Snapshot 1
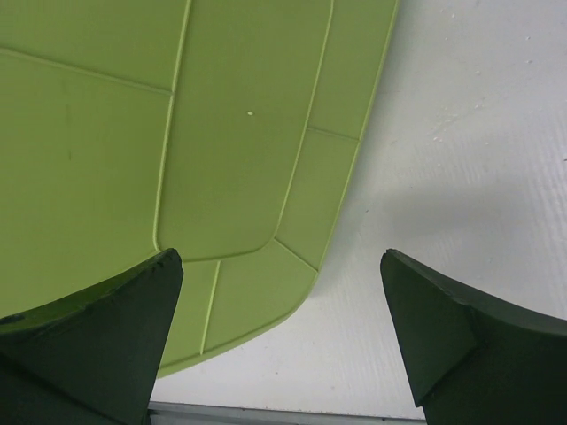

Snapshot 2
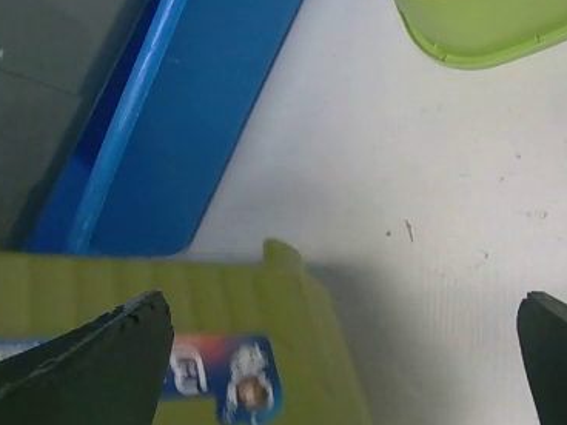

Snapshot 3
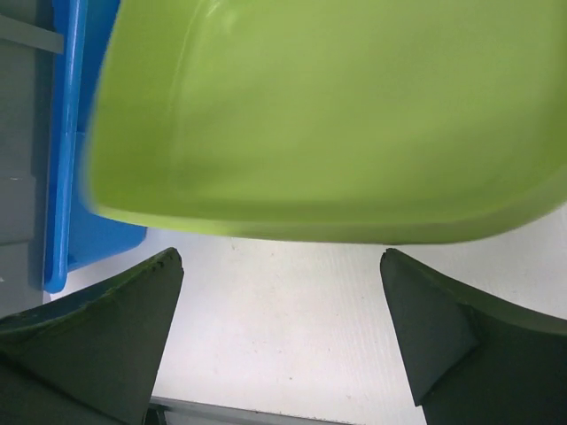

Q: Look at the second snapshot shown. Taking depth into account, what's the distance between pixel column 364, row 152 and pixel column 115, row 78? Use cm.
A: Looks like 17.5 cm.
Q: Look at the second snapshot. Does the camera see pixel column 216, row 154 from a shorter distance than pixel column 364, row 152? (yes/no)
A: no
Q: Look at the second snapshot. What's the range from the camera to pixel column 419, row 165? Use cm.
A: Close to 39.5 cm.
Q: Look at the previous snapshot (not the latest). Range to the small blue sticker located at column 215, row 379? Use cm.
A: Around 27.5 cm.
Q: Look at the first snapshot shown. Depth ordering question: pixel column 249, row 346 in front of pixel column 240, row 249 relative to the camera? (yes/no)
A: no
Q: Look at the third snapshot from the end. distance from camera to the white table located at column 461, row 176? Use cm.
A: It's about 26.0 cm away.
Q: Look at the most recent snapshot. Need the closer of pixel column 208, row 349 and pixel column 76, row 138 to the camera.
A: I'd say pixel column 76, row 138.
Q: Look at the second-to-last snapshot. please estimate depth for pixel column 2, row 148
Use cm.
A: It's 39.5 cm away.
